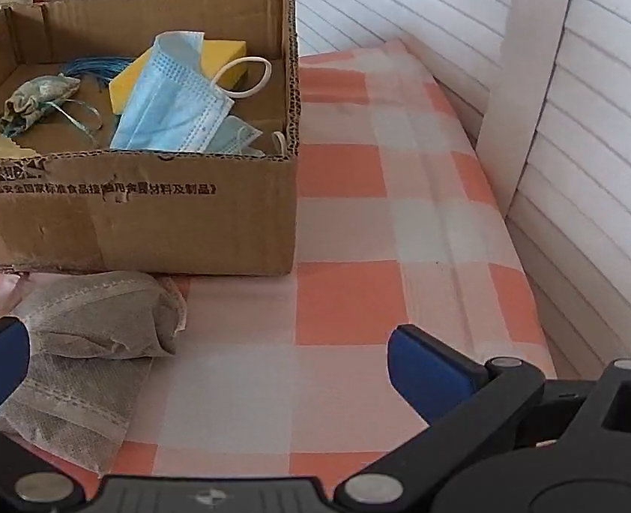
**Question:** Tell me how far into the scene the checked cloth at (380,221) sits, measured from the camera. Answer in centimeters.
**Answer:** 32.4

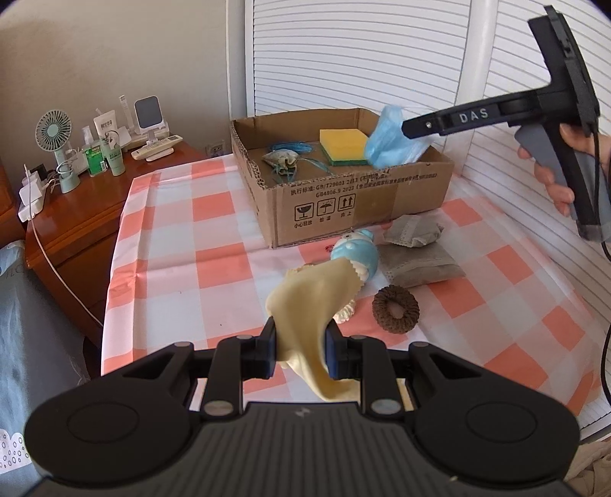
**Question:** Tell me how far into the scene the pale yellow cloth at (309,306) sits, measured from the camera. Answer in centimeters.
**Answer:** 13.6

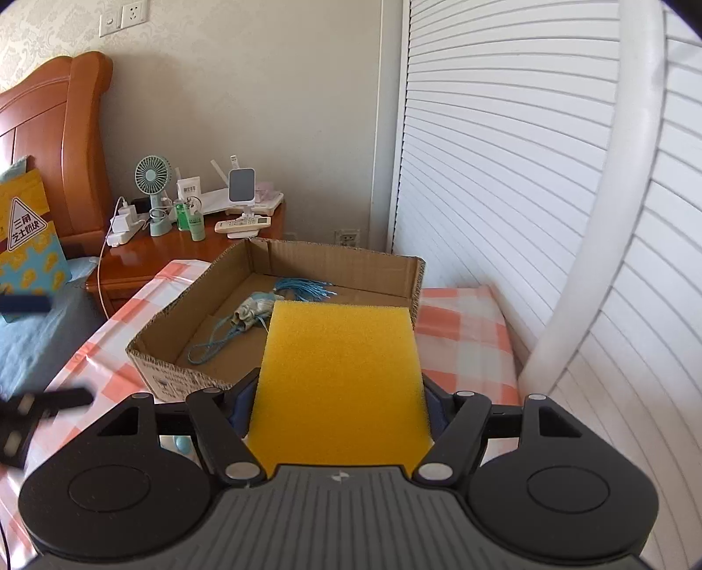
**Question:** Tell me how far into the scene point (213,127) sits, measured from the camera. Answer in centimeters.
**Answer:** 79.0

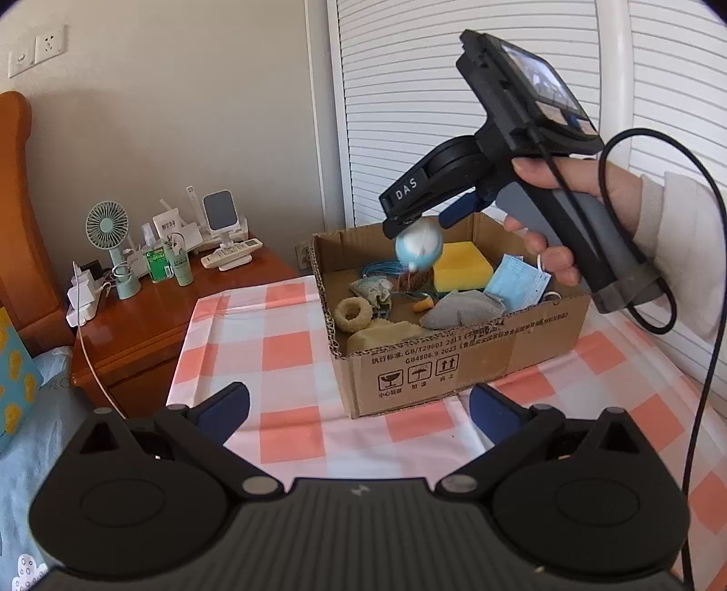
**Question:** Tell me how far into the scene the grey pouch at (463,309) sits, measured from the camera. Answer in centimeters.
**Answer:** 30.9

